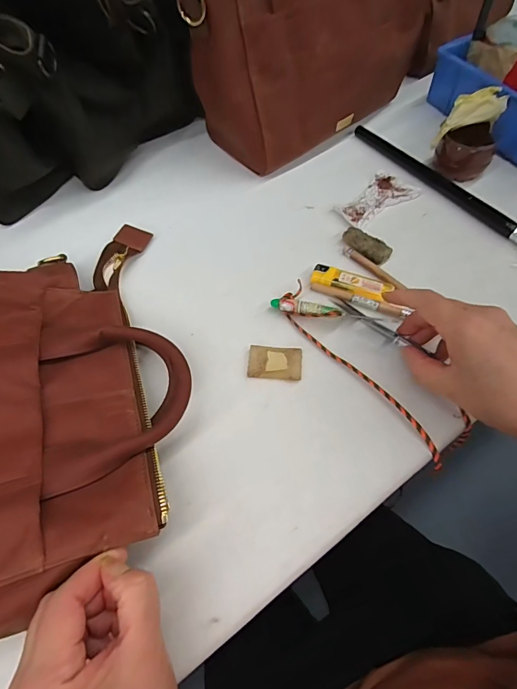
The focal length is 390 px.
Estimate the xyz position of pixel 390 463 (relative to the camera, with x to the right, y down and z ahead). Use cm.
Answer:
(10.5, 9.4, 31.3)

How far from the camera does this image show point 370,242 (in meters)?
0.401

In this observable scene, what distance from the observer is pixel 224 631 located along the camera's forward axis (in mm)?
259

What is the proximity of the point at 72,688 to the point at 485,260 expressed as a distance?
0.461 meters

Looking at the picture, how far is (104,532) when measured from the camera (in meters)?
0.238

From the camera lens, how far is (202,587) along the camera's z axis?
271 mm

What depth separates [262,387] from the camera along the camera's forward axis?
1.112ft

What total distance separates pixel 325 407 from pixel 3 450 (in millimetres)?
237

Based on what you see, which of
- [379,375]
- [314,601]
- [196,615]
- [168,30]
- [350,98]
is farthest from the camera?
[314,601]

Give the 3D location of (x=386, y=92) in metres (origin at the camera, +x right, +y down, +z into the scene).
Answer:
(0.162, -0.320, 0.498)

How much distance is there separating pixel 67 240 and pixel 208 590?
0.362 meters

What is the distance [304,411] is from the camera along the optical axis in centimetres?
33.1

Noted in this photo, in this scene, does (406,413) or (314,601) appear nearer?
(406,413)

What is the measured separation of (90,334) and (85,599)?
18.6 cm

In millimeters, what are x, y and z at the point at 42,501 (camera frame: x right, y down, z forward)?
(-134, 97, 244)

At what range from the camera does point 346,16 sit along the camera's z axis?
1.355ft

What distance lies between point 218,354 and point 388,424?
0.158 m

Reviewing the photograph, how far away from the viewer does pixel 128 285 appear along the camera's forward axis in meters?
0.389

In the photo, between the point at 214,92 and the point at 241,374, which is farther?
the point at 214,92

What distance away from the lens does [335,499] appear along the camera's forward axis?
303 mm

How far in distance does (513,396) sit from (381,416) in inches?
3.92

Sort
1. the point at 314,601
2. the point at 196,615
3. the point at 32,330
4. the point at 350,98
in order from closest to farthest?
the point at 196,615 → the point at 32,330 → the point at 350,98 → the point at 314,601

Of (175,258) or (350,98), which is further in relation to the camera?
(350,98)
